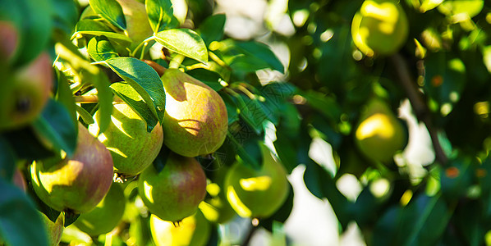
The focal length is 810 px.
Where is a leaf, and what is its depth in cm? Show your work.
Pixel: (327, 190)
Endpoints: (306, 163), (349, 220)
Span in pixels = sqrt((349 - 306)^2 + (220 - 163)^2) = 71 px
Real span ≈ 8.2 cm
Depth = focal length * real span / span in pixels = 810 * 8.2 / 71 = 93.5 cm
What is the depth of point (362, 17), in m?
0.944
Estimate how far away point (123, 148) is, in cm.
63.2
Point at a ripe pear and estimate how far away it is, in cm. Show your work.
Pixel: (75, 176)
Endpoints: (43, 201), (108, 151)
Span in pixels = sqrt((108 - 43)^2 + (201 - 151)^2) = 82 px
Real span ≈ 6.0 cm
Depth = focal length * real span / span in pixels = 810 * 6.0 / 82 = 59.3 cm
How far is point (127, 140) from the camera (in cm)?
63.1
